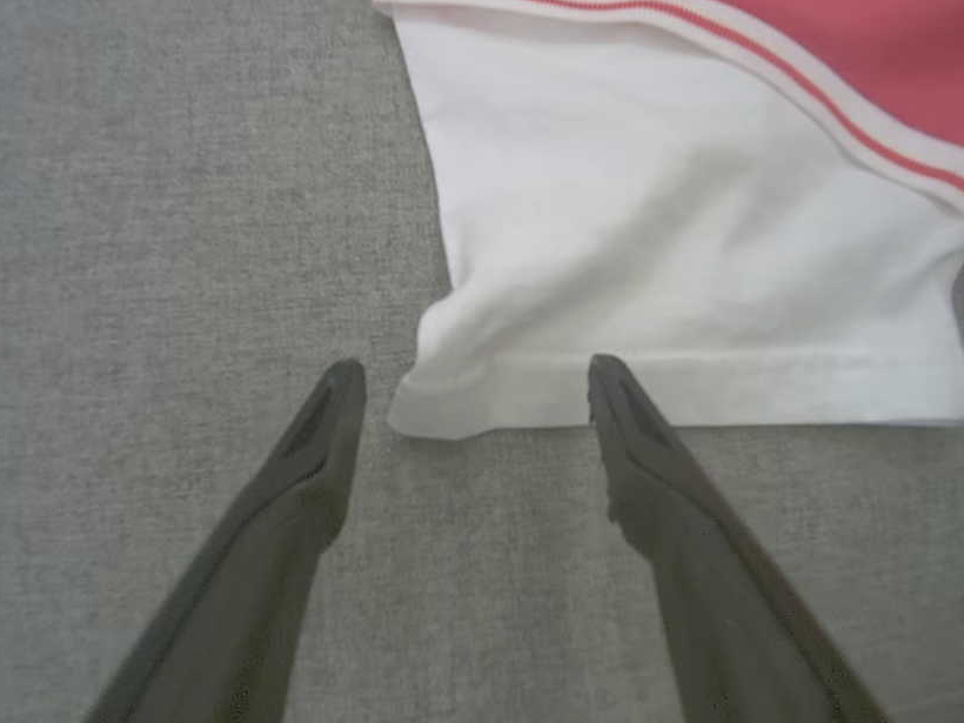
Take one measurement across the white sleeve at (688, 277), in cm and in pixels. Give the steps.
Actual span: about 8.7 cm
Endpoints: (685, 43), (690, 426)
Apparent span = sqrt((690 - 685)^2 + (426 - 43)^2) = 383 px
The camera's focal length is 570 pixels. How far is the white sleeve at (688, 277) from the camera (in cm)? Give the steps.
Depth = focal length * actual span / apparent span = 570 * 8.7 / 383 = 12.9 cm
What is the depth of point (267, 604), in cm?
6.4
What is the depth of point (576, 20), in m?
0.13
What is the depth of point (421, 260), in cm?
12.5
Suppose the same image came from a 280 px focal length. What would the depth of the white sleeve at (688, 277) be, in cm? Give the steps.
Depth = focal length * actual span / apparent span = 280 * 8.7 / 383 = 6.4 cm
